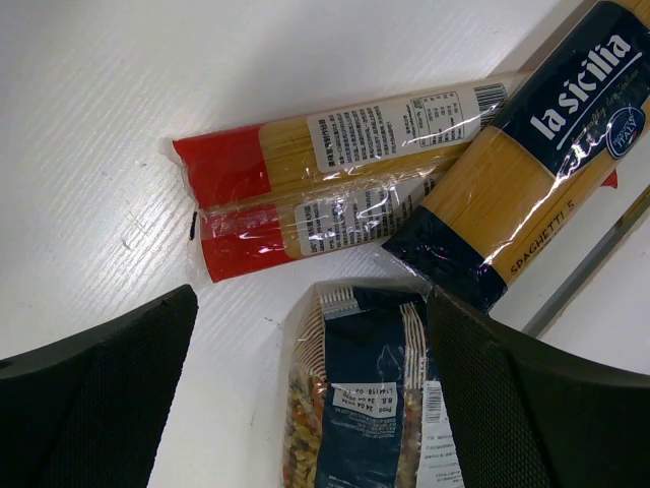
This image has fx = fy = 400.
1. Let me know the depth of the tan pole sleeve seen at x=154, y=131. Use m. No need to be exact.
I can't see the tan pole sleeve here.
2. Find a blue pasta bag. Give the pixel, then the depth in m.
x=361, y=407, 0.23 m
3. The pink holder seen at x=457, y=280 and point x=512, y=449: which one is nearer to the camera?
I don't see a pink holder.
